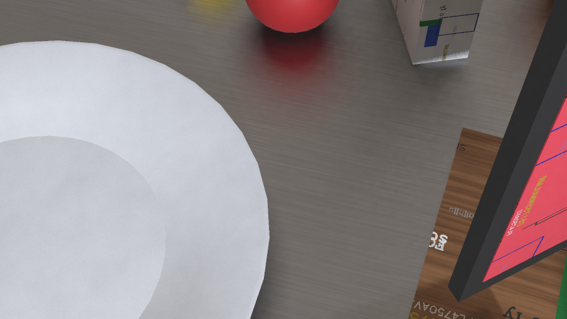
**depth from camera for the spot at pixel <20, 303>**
40.9 centimeters

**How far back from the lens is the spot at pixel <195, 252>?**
41.9 centimeters

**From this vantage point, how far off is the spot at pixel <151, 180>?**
44.9 centimeters

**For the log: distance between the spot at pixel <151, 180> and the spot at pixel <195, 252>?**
5.5 centimeters

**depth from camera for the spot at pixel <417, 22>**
47.6 centimeters

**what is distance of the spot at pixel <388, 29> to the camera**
51.9 centimeters

